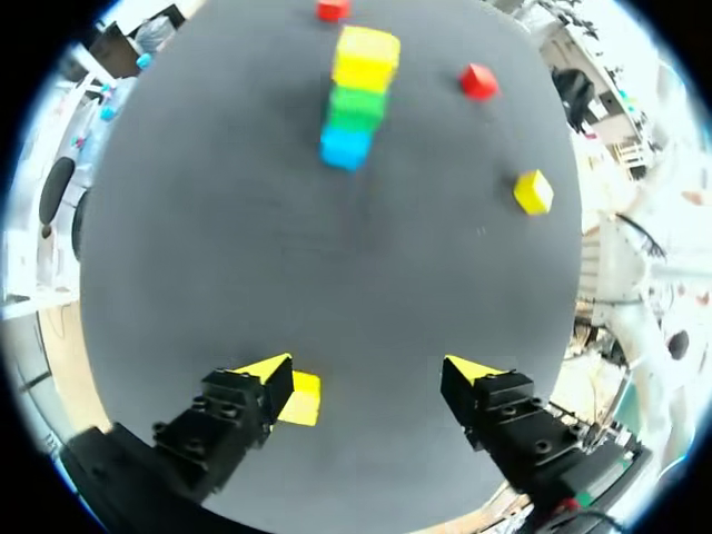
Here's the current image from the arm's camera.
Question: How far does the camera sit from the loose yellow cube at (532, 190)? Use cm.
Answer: 18.0cm

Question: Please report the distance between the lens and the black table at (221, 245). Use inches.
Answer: 6.2in

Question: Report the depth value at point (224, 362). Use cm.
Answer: 15.9cm

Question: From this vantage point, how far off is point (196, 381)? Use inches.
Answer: 6.1in

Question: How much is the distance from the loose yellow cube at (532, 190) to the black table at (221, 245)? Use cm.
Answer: 28.5cm

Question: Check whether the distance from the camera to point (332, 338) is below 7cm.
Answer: nope

